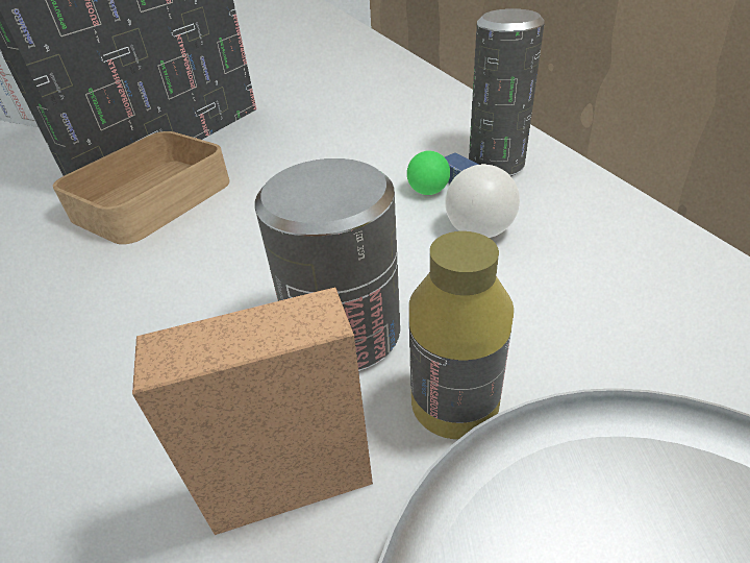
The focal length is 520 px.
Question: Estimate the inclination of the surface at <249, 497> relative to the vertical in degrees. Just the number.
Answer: 0

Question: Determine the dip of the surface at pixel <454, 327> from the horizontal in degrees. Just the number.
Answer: 61

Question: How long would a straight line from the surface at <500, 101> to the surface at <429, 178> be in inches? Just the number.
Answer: 3.4

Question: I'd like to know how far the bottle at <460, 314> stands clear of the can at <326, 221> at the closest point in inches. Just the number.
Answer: 1.0

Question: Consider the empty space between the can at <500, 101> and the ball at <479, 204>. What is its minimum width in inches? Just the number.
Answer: 2.2

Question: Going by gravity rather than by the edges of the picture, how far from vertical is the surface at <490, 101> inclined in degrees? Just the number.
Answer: 0

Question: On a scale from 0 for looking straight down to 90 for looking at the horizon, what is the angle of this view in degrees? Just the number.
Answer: 50

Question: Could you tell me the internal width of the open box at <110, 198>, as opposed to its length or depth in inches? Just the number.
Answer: 3.5

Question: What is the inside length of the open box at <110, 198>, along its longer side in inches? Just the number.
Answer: 4.8

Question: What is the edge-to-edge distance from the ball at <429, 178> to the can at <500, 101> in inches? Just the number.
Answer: 1.3

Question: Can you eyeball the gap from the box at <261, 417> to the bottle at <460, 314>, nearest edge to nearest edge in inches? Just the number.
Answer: 1.3

